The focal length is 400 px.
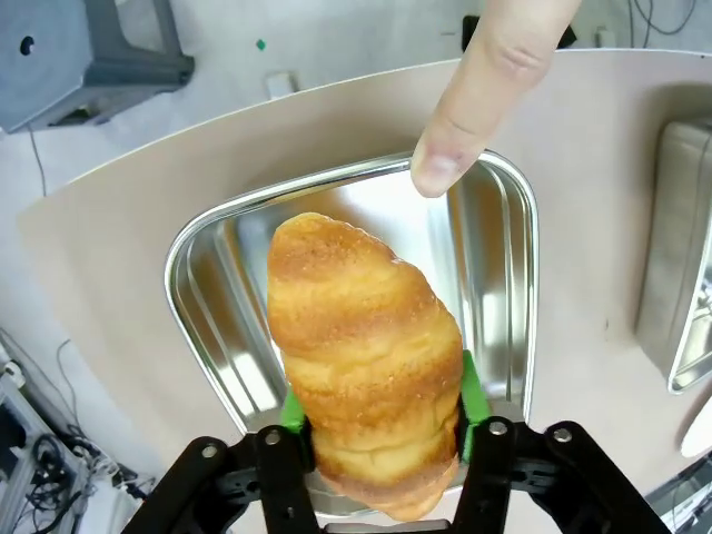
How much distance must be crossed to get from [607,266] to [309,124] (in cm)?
18.8

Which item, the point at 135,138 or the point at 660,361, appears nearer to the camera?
the point at 660,361

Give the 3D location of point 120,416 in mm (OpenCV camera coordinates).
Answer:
(-941, 574, 1354)

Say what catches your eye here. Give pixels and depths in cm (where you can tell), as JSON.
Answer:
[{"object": "golden-brown ridged croissant", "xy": [361, 350], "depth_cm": 10.4}, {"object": "shiny rectangular steel pan", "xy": [200, 288]}]

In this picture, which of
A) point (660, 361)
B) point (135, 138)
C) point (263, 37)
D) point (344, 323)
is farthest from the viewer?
point (135, 138)

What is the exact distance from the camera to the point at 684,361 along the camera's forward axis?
10.55 inches

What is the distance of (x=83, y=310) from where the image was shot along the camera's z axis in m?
0.184

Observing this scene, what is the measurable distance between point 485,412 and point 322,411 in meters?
0.046

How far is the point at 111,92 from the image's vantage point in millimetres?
602

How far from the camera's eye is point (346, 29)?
85.7 centimetres

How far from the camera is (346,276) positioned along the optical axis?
103mm

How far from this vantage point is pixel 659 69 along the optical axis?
154 mm

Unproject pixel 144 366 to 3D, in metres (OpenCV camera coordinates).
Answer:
(-0.121, 0.053, 0.205)

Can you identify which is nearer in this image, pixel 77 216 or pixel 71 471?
pixel 77 216

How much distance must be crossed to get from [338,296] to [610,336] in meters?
0.232

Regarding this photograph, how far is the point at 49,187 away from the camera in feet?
3.080

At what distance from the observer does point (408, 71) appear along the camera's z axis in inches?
5.97

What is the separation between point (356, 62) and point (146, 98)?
55.0 cm
